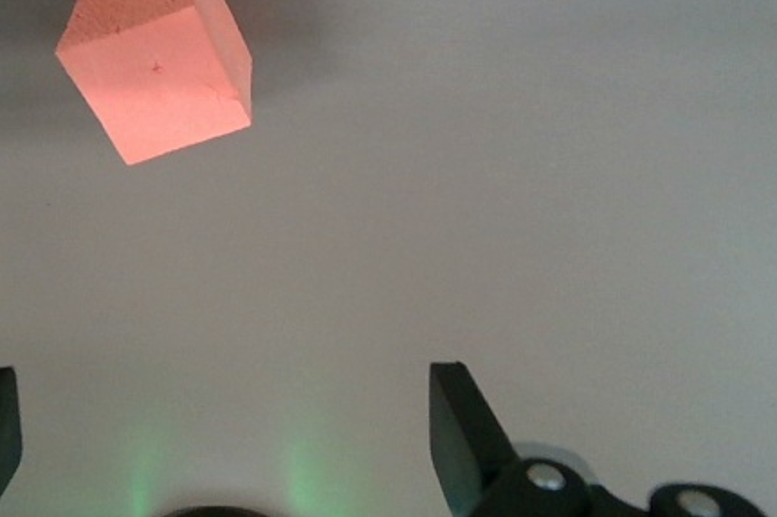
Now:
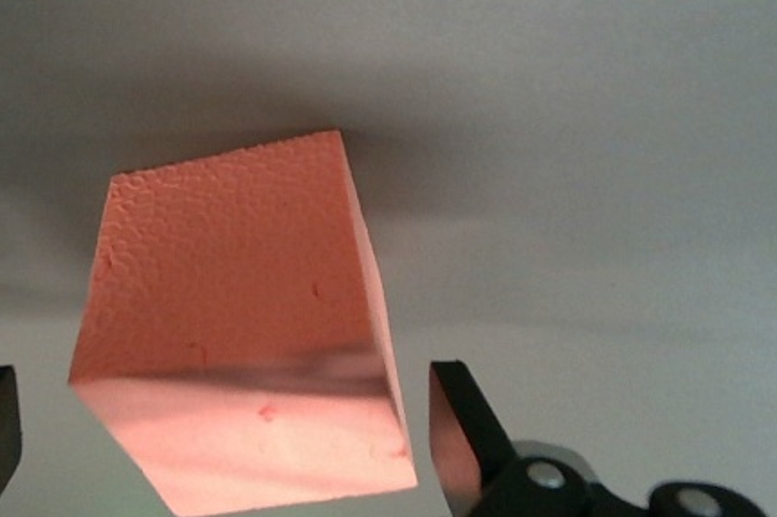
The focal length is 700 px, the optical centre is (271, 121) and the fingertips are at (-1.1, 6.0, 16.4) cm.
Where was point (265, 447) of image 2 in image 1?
[162, 98]
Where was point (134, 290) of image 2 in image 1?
[88, 20]
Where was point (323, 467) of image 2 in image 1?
[196, 111]
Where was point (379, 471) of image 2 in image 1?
[226, 112]
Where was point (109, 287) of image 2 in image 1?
[77, 21]
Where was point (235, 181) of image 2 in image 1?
out of view
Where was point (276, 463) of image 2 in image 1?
[170, 110]
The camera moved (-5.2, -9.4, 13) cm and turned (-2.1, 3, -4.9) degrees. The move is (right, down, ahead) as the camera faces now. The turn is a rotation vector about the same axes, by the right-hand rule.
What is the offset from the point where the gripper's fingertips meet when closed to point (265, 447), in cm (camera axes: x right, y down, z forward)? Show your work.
In image 1: (162, 98)
Lens distortion: small
Without the rotation = (162, 98) rotated by (2.1, -3, 4.9) degrees = (127, 61)
Shift in y = 61 − 447 = -386 px
Pixels from centre = 61 − 121 = -60 px
Depth = (focal length × move down − pixels from centre × move ahead) ÷ shift = (700 × (-9.4) − (-60) × 13) ÷ (-386) = (-6580 − (-780)) ÷ (-386) = -5800 ÷ (-386) = 15.0 cm
Right of the camera = (x − centre x) × depth ÷ focal length = (265 − 271) × 15.0 ÷ 700 = -0.1 cm
Down from the camera = (y − centre y) × depth ÷ focal length = (447 − 121) × 15.0 ÷ 700 = 7.0 cm
Offset = (right, down, depth) − fingertips = (-0.1, 7.0, 15.0) − (-1.1, 6.0, 16.4) = (1.0, 1.0, -1.4) cm
Between the fingers? yes
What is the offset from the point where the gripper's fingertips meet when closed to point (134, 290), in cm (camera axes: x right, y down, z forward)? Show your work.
In image 1: (88, 20)
Lens distortion: small
Without the rotation = (88, 20) rotated by (2.1, -3, 4.9) degrees = (58, -25)
Shift in y = -25 − 290 = -315 px
Pixels from centre = -25 − 121 = -146 px
Depth = (focal length × move down − pixels from centre × move ahead) ÷ shift = (700 × (-9.4) − (-146) × 13) ÷ (-315) = (-6580 − (-1898)) ÷ (-315) = -4682 ÷ (-315) = 14.9 cm
Right of the camera = (x − centre x) × depth ÷ focal length = (134 − 271) × 14.9 ÷ 700 = -2.9 cm
Down from the camera = (y − centre y) × depth ÷ focal length = (290 − 121) × 14.9 ÷ 700 = 3.6 cm
Offset = (right, down, depth) − fingertips = (-2.9, 3.6, 14.9) − (-1.1, 6.0, 16.4) = (-1.8, -2.4, -1.5) cm
Between the fingers? no
